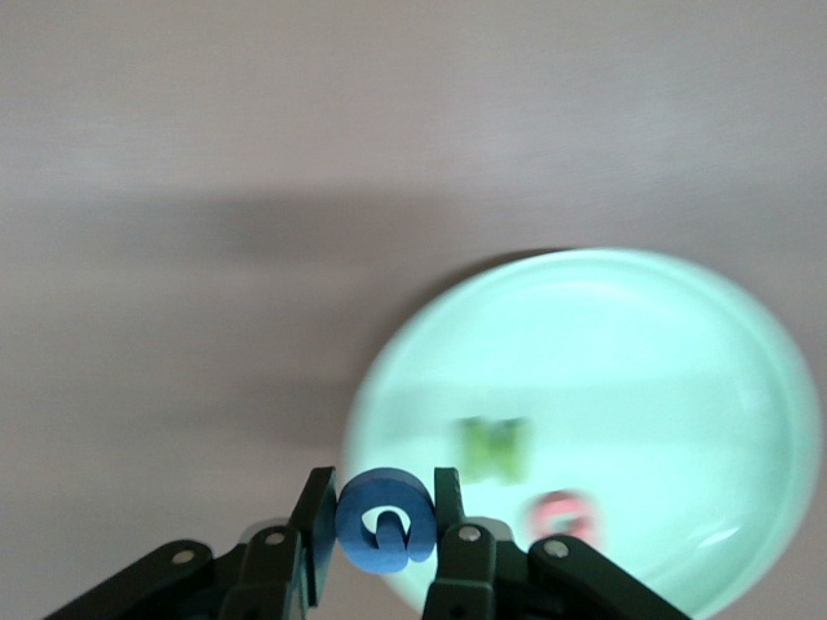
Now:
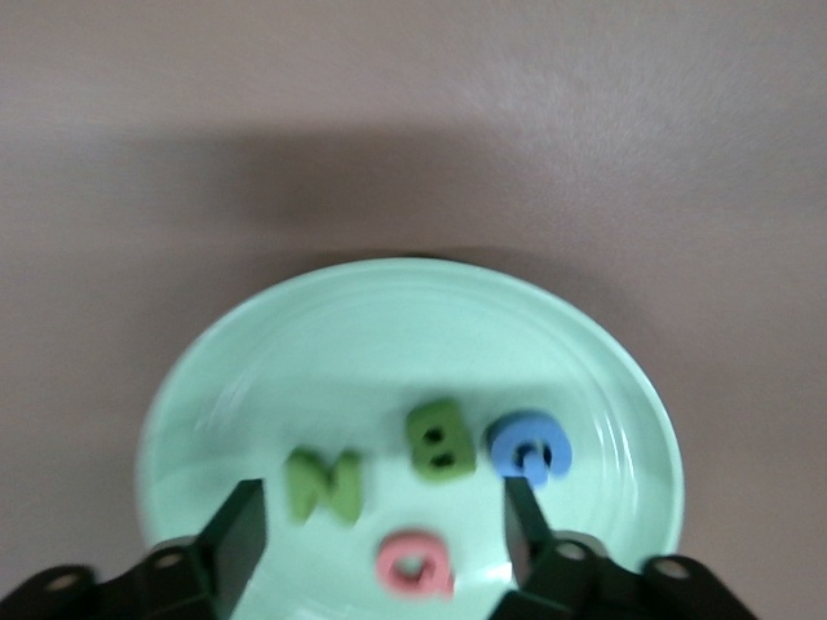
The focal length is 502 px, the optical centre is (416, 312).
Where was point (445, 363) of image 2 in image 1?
[600, 342]
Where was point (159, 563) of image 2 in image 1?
on the gripper
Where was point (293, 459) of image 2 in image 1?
[467, 425]
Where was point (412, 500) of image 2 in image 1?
[562, 464]
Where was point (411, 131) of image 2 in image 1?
[585, 153]
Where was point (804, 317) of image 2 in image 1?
out of view
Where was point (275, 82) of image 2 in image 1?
[481, 113]
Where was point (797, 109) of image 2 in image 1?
out of view
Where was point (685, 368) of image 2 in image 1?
[796, 347]
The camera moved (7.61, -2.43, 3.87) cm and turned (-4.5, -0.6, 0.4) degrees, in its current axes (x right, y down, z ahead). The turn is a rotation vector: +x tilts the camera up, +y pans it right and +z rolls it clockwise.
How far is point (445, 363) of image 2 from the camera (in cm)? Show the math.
Match in image 1: (600, 342)
Lens distortion: small
Corrected for the turn = (600, 342) rotated by (4.5, 0.6, -0.4) degrees = (606, 301)
Parallax in x = 606 - 445 = 161 px
Pixels from centre = 606 - 416 = 190 px
Depth = (focal length * move right - pixels from centre * move ahead) / parallax = (502 * 7.61 - 190 * 3.87) / 161 = (3820.22 - 735.3) / 161 = 3084.92 / 161 = 19.2 cm
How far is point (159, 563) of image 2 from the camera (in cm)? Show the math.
Match in image 1: it moves with the camera, so can't triangulate
Depth: about 10.7 cm
